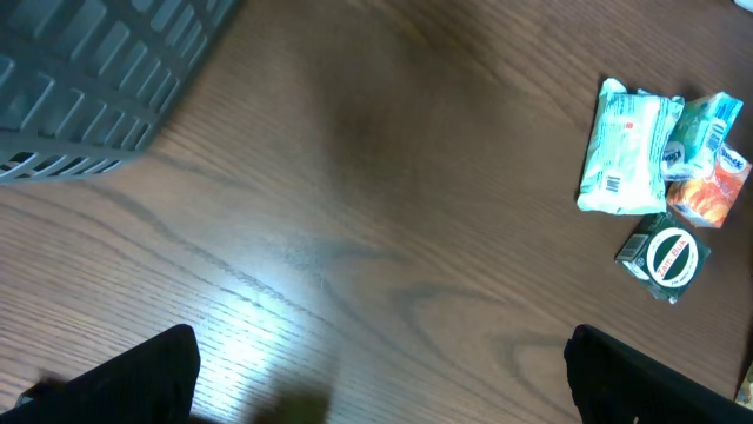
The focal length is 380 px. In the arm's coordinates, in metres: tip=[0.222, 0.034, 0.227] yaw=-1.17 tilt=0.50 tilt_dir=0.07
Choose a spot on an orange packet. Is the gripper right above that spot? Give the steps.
Orange packet: pixel (701, 198)
Going straight down, the gripper lands at: (329, 254)
Gap right in the picture ≈ 0.342 m
Gap up in the picture ≈ 0.054 m
Picture right, in the arm's axes = (cos(yaw), sin(yaw)) = (cos(-1.17), sin(-1.17)) = (0.390, -0.921)
Picture up, in the arm's axes = (-sin(yaw), cos(yaw)) = (0.921, 0.390)
Move = gap right × picture right + gap up × picture up = 0.342 × (0.390, -0.921) + 0.054 × (0.921, 0.390) = (0.183, -0.294) m
New position = tip + move = (0.222, 0.034) + (0.183, -0.294) = (0.405, -0.260) m
Distance to move = √(0.183² + (-0.294)²) = 0.346 m
Lined up (within 0.02 m)? 0.346 ≥ 0.02, so no
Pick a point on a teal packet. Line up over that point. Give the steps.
Teal packet: pixel (710, 113)
Going straight down, the gripper lands at: (329, 254)
Gap right in the picture ≈ 0.325 m
Gap up in the picture ≈ 0.126 m
Picture right, in the arm's axes = (cos(yaw), sin(yaw)) = (cos(-1.17), sin(-1.17)) = (0.390, -0.921)
Picture up, in the arm's axes = (-sin(yaw), cos(yaw)) = (0.921, 0.390)
Move = gap right × picture right + gap up × picture up = 0.325 × (0.390, -0.921) + 0.126 × (0.921, 0.390) = (0.243, -0.250) m
New position = tip + move = (0.222, 0.034) + (0.243, -0.250) = (0.465, -0.216) m
Distance to move = √(0.243² + (-0.250)²) = 0.349 m
Already lined up (within 0.02 m)? 0.349 ≥ 0.02, so no
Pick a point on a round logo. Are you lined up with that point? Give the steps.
Round logo: pixel (673, 249)
Going straight down, the gripper lands at: (329, 254)
Gap right in the picture ≈ 0.320 m
Gap up in the picture ≈ 0.006 m
Picture right, in the arm's axes = (cos(yaw), sin(yaw)) = (cos(-1.17), sin(-1.17)) = (0.390, -0.921)
Picture up, in the arm's axes = (-sin(yaw), cos(yaw)) = (0.921, 0.390)
Move = gap right × picture right + gap up × picture up = 0.320 × (0.390, -0.921) + 0.006 × (0.921, 0.390) = (0.130, -0.292) m
New position = tip + move = (0.222, 0.034) + (0.130, -0.292) = (0.352, -0.258) m
Distance to move = √(0.130² + (-0.292)²) = 0.320 m
Lined up (within 0.02 m)? 0.320 ≥ 0.02, so no
